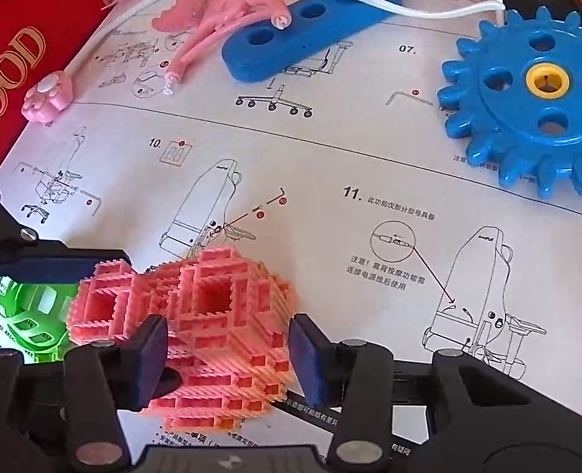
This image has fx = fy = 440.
The camera sees the point at <573, 348> at a depth of 16.3 centimetres.
From the viewpoint, the point at <469, 322> is farther than the point at <382, 361> by approximately 8.8 centimetres.
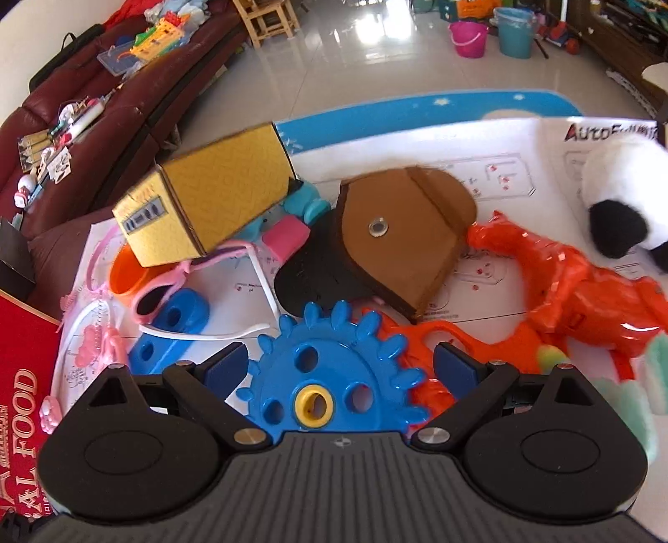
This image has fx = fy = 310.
The camera sees the point at <342, 295> at a depth of 19.8 centimetres.
From the viewpoint, the point at <307, 49> is farther than the point at <337, 265> by approximately 145.7 centimetres.
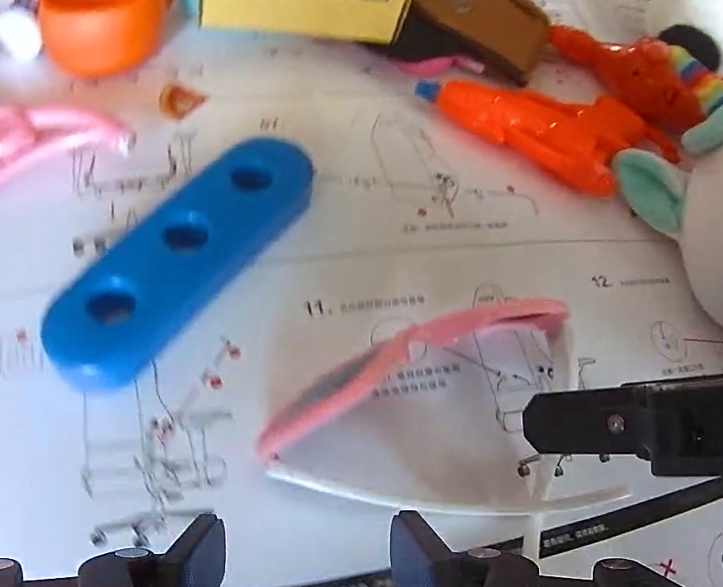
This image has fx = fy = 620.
The camera sees the point at <420, 505> at a depth of 19.5 centimetres.
From the viewpoint, the point at <531, 279> is farther than the point at <219, 453> by approximately 6.9 centimetres.
